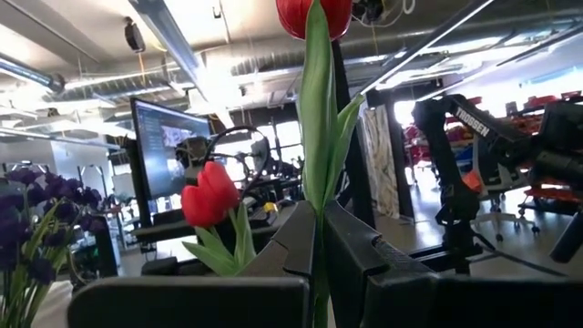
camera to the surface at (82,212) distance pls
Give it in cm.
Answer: 34.6 centimetres or so.
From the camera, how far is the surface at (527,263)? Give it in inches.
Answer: Close to 91.2 inches.
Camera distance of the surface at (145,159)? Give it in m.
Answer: That's 1.210 metres.
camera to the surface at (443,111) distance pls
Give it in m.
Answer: 0.727 metres or so.
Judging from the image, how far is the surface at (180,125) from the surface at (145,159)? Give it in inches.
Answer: Just about 13.4 inches.
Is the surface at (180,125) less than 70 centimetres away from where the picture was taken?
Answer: Nope
